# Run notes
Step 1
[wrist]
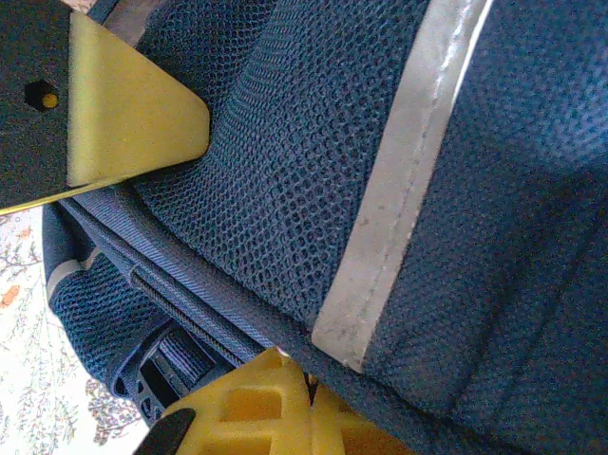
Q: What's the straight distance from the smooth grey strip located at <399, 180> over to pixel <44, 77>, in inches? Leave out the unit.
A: 2.8
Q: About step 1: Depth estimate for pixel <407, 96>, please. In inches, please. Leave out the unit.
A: 2.6
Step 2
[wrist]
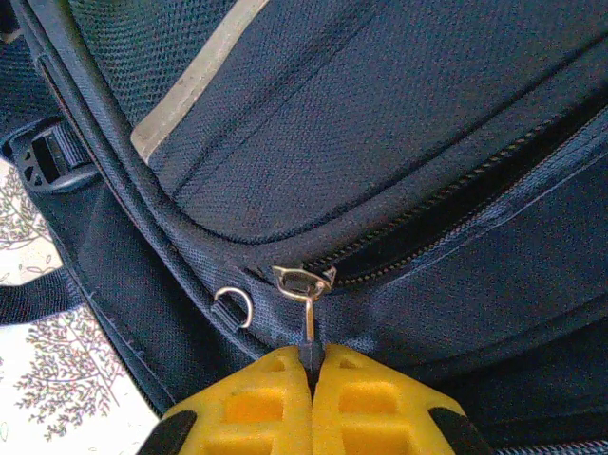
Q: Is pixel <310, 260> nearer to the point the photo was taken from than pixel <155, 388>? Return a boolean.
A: true
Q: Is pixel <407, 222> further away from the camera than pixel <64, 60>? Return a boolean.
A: false
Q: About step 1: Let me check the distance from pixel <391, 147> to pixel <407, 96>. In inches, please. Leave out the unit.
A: 0.4
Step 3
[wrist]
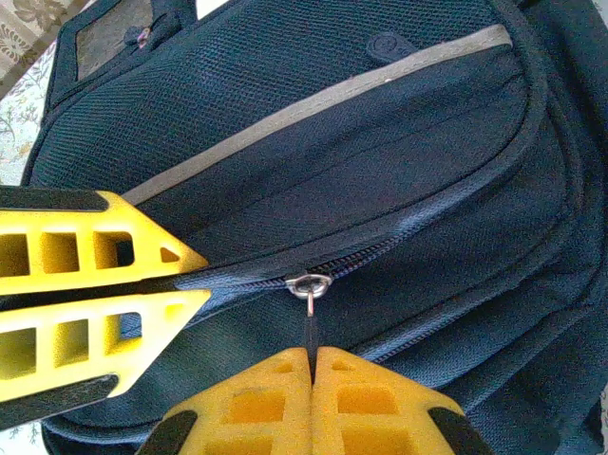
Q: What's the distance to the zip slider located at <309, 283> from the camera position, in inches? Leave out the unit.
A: 4.3
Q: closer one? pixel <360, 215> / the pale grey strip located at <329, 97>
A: pixel <360, 215>
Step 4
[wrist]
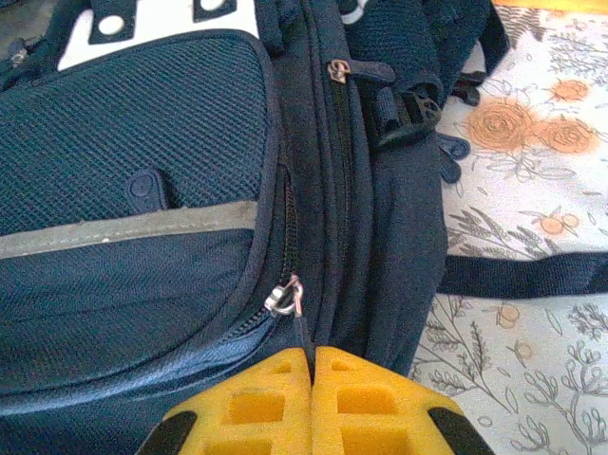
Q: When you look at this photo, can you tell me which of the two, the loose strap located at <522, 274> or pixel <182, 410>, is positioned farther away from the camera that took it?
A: loose strap located at <522, 274>
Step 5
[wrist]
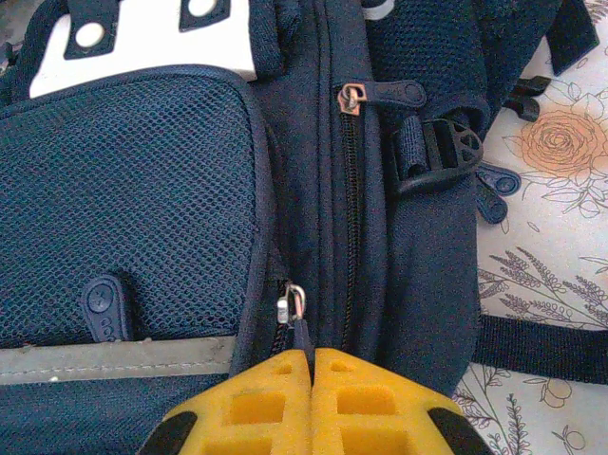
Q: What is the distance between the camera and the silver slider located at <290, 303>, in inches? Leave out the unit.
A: 4.1
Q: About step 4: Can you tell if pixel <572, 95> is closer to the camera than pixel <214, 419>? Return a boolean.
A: false
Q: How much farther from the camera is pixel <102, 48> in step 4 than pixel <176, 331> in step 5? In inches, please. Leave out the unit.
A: 3.7
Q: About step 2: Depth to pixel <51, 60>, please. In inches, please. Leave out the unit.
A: 5.1
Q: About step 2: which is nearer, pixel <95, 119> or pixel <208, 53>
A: pixel <208, 53>
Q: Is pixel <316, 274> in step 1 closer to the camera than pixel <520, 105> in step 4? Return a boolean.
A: true
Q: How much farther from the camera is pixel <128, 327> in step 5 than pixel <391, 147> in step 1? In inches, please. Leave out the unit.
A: 1.2
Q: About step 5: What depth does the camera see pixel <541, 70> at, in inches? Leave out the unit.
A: 8.6
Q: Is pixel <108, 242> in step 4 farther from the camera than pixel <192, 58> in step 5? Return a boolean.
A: false
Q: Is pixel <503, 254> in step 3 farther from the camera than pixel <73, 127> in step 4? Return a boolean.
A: false
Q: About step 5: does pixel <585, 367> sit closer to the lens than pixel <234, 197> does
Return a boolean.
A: false
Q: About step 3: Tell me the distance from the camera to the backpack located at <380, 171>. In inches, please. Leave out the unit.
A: 4.9
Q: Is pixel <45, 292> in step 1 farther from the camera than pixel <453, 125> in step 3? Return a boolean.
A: true
